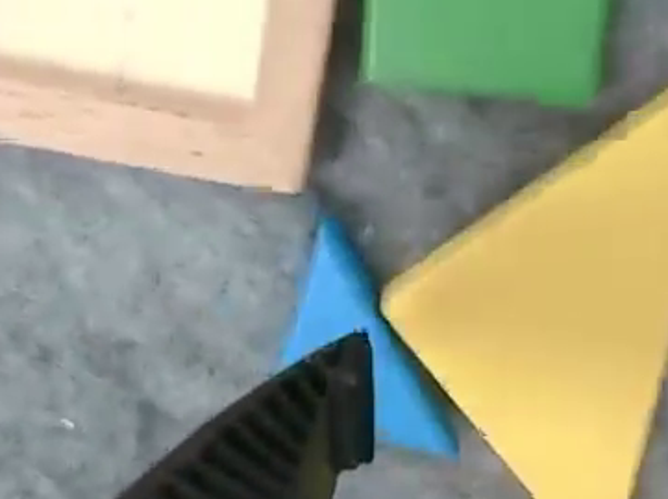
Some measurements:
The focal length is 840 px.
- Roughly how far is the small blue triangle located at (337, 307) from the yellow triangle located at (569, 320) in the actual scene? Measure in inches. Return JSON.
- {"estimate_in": 1.5}
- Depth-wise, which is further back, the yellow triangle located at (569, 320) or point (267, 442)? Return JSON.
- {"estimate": "yellow triangle located at (569, 320)"}
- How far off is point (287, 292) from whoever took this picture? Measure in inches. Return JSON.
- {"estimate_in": 5.8}
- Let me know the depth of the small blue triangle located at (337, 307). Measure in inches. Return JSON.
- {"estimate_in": 5.5}
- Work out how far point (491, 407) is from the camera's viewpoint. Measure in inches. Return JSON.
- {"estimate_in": 5.6}
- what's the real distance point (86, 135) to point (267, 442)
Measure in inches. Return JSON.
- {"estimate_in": 2.2}
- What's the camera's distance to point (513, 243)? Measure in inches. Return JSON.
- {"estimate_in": 5.2}
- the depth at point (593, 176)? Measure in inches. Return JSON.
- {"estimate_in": 5.0}
